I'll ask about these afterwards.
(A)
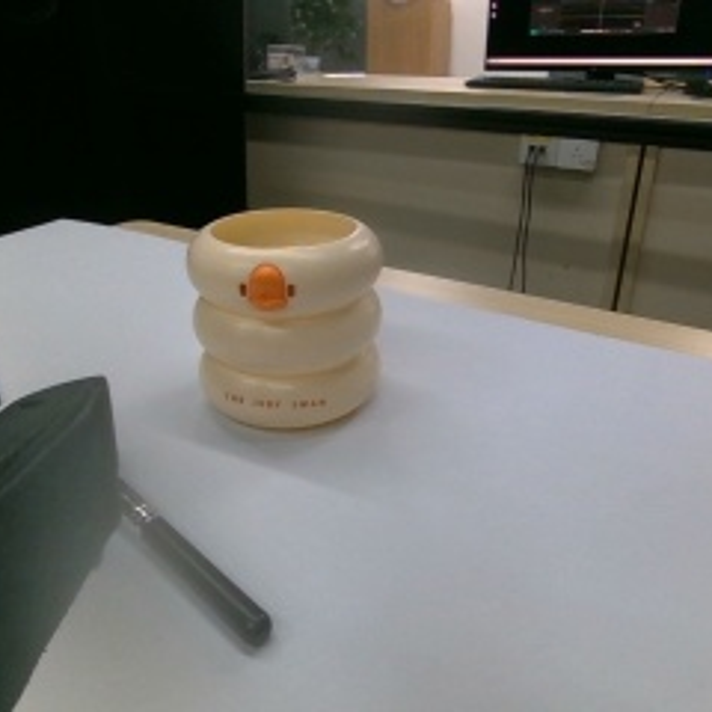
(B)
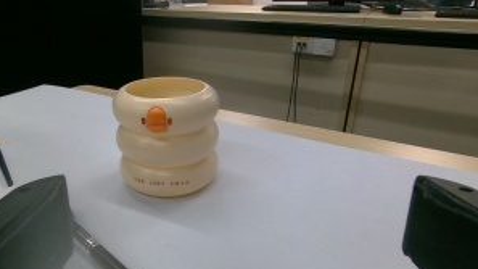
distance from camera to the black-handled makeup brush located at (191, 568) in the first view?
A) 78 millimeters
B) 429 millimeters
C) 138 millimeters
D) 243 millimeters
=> D) 243 millimeters
